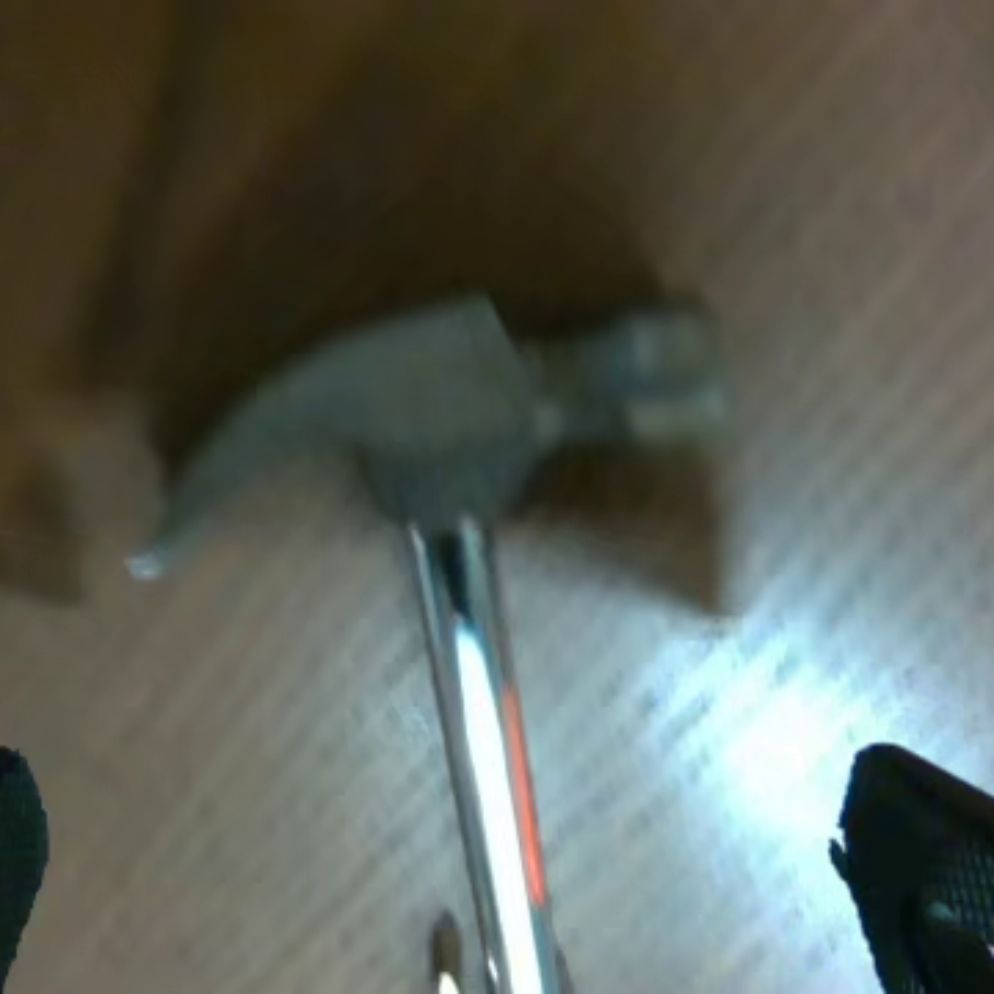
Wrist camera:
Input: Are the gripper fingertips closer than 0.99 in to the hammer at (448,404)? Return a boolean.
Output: false
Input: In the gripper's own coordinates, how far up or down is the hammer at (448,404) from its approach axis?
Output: up 1.5 in
